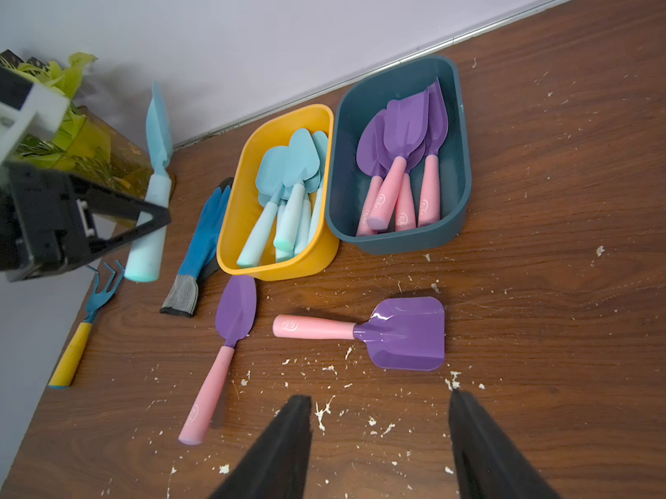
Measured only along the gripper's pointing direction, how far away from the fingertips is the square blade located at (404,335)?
It's 16.9 centimeters.
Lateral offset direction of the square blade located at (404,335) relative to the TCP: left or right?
Right, judging by the image.
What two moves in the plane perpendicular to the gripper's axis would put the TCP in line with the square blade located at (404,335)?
Go 3.5 centimeters right and 12.2 centimeters down.
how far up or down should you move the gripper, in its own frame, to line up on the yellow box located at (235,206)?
Shift 4.3 centimeters down.
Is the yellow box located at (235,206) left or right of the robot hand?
Easy: left.
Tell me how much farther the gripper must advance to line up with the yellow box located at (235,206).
Something like 33.6 centimeters.
